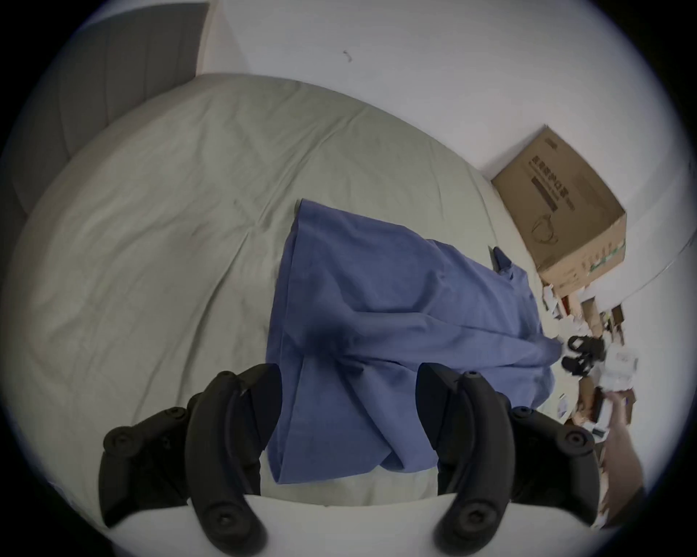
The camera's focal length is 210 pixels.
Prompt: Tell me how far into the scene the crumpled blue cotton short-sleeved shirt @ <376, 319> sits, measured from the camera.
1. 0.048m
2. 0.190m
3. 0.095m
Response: 2.

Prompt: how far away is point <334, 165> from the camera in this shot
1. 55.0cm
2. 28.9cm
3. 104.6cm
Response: 2.

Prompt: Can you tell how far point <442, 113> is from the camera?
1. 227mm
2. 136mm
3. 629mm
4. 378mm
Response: 3.

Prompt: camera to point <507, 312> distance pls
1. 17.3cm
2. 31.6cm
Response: 2.

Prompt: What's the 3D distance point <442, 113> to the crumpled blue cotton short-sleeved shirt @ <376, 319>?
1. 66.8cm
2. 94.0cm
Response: 2.

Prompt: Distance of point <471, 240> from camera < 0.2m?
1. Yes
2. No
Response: 2.

